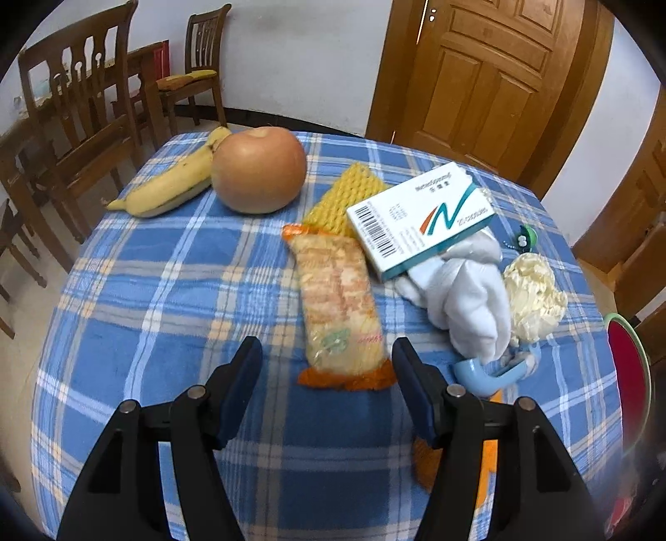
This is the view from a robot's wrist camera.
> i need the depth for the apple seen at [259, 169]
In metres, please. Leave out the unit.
0.148
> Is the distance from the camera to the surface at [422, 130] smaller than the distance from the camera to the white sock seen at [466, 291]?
No.
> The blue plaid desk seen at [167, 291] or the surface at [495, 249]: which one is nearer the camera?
blue plaid desk seen at [167, 291]
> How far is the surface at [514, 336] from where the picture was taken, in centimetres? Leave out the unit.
13.0
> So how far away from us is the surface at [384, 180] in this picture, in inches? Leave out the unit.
9.4
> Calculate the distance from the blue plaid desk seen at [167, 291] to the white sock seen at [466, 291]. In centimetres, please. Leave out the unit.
17.1
